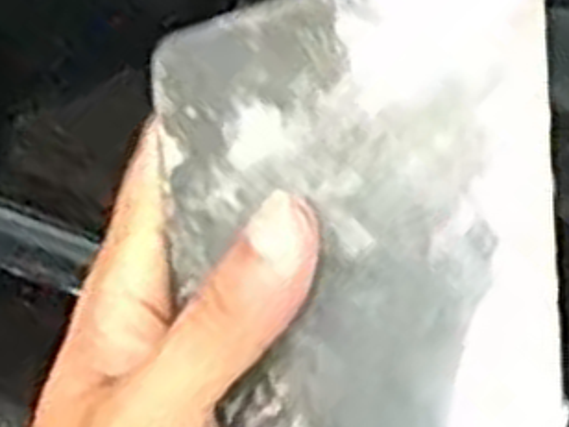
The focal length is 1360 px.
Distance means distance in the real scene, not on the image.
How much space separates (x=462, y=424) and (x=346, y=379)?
0.03 m

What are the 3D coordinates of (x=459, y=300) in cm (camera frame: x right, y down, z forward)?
(4.0, 2.0, 31.2)

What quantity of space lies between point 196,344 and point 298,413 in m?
0.03

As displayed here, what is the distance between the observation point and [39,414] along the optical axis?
13.37 inches

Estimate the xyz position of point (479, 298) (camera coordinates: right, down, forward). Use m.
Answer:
(0.045, 0.019, 0.309)

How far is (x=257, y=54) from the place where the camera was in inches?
13.20

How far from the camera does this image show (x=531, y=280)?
304 millimetres

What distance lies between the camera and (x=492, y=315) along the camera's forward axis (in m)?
0.31

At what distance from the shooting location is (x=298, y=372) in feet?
1.09

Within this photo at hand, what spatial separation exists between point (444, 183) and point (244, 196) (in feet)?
0.17

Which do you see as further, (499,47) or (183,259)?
(183,259)

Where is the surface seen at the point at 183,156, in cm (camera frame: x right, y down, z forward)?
(-2.5, -1.4, 34.2)

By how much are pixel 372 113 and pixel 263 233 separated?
38 mm

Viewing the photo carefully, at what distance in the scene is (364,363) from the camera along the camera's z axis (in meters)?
0.33

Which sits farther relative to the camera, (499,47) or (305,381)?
(305,381)

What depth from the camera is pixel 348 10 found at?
0.32 m

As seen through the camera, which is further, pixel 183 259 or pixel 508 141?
pixel 183 259

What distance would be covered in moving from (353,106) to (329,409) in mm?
74

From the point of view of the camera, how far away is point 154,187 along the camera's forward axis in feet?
1.13

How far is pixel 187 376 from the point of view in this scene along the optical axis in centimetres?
31.4

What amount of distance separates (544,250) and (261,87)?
0.269 ft
